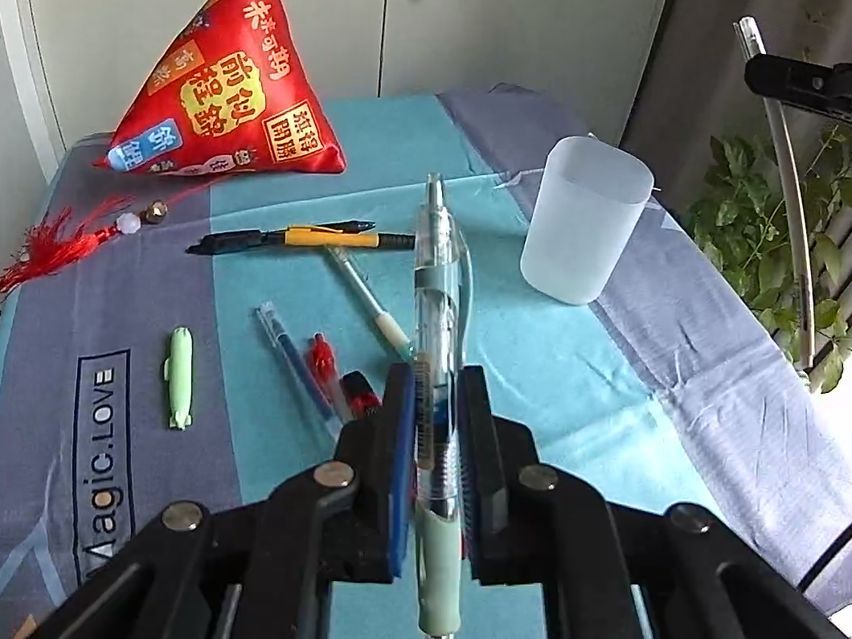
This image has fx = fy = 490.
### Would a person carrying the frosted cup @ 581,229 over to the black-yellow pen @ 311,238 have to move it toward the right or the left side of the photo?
left

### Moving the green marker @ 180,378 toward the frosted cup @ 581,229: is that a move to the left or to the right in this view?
right

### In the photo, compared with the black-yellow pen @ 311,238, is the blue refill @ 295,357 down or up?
down

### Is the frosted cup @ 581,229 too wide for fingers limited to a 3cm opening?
yes

